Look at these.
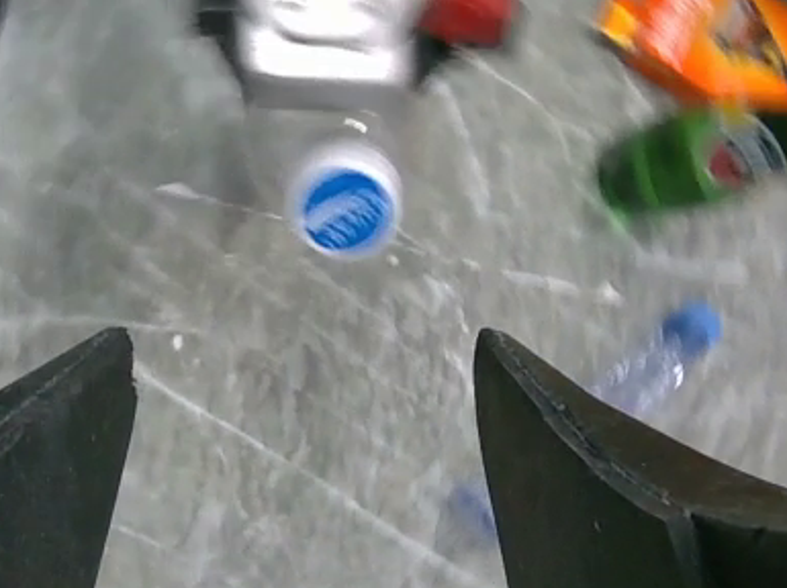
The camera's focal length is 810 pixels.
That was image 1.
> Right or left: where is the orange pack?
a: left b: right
b
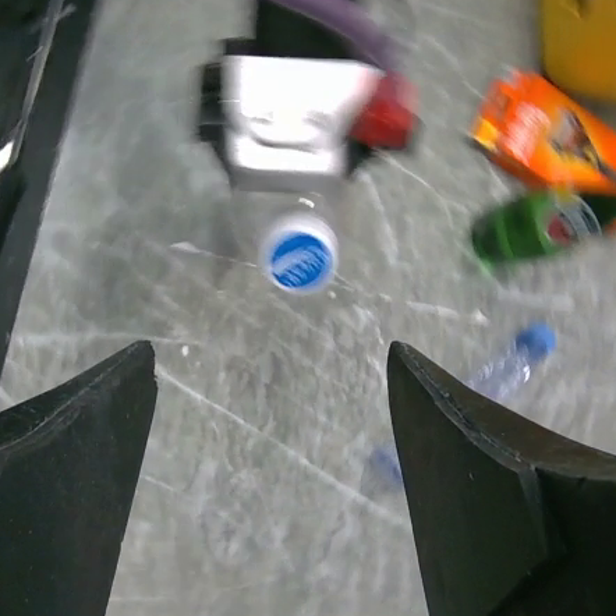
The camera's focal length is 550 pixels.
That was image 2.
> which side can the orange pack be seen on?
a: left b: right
b
